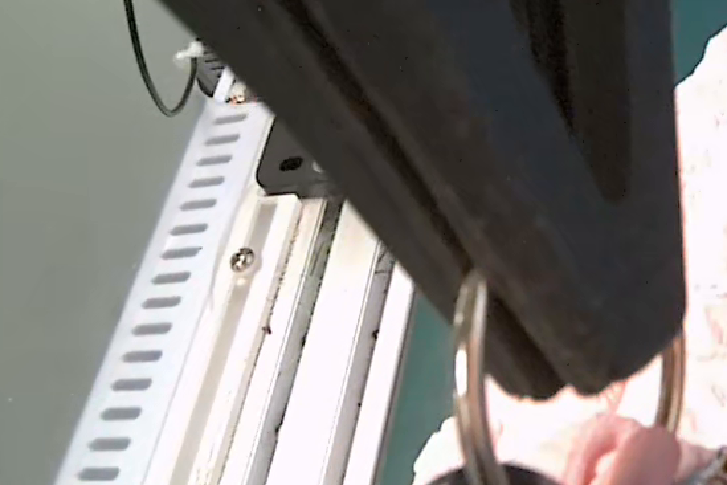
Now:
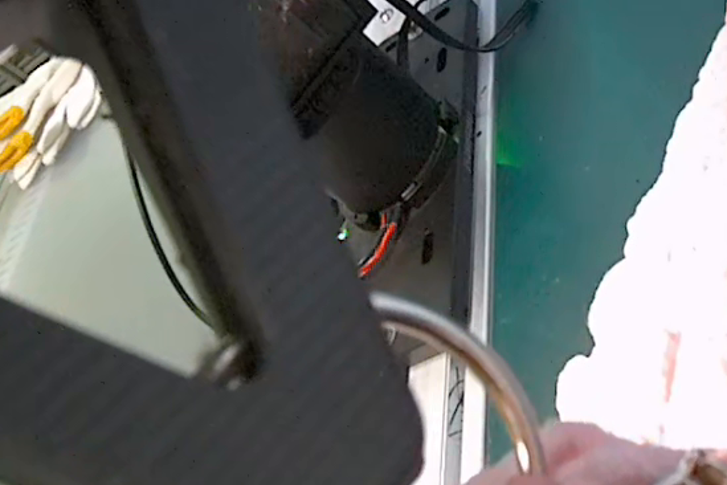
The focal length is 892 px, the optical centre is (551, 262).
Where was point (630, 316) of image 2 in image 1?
hidden
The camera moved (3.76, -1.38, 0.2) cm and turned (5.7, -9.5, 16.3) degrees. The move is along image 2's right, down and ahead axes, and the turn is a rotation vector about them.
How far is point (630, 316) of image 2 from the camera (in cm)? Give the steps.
In image 1: hidden, so can't triangulate
Estimated depth ≈ 24.4 cm
